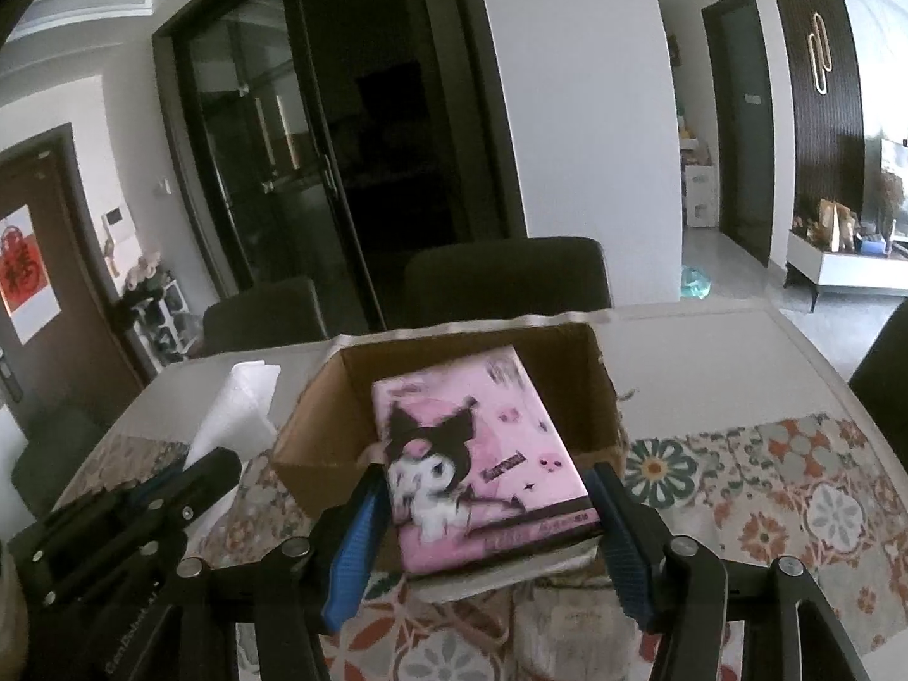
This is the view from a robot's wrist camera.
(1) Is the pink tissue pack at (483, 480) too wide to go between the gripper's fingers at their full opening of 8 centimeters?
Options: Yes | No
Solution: No
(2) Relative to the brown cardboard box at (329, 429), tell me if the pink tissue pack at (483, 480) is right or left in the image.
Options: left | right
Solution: right
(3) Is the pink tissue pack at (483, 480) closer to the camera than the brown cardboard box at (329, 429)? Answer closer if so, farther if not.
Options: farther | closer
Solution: closer
